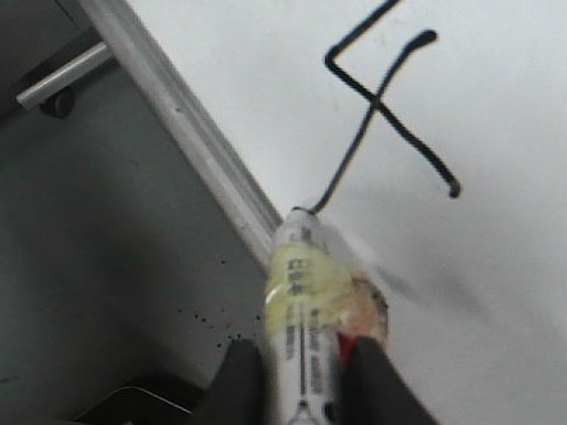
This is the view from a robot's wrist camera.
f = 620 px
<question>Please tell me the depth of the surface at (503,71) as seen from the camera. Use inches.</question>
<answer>I'd estimate 6.0 inches.</answer>
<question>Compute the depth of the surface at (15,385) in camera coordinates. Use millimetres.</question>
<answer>1216 millimetres or so.</answer>
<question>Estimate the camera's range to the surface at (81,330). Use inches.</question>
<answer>Approximately 48.5 inches.</answer>
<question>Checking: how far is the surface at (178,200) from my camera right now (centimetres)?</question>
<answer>Roughly 126.9 centimetres.</answer>
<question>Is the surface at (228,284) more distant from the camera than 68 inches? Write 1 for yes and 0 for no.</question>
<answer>0</answer>
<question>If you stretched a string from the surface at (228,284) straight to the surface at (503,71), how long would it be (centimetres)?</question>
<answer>Approximately 107.7 centimetres.</answer>
